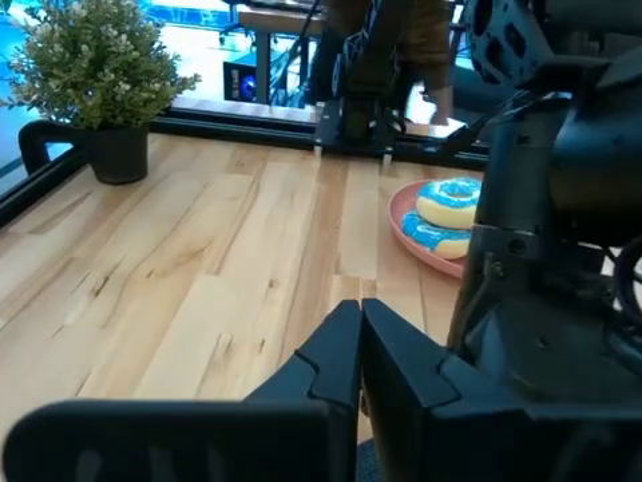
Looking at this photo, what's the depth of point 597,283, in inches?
6.6 in
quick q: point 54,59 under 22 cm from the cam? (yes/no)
No
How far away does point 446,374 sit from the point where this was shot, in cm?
6.7 cm
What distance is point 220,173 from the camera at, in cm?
62.5 cm
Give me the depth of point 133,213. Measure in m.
0.522 m
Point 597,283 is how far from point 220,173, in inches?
21.1 in
